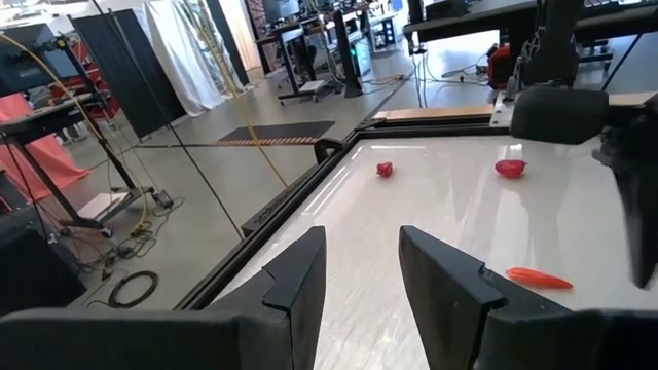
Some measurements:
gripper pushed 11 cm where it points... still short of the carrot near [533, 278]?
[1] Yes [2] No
1
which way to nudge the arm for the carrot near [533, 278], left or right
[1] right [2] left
1
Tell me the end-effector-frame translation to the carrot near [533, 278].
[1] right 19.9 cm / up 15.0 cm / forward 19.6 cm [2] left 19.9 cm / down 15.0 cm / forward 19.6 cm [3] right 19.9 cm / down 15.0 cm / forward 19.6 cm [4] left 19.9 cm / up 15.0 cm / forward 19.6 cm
3
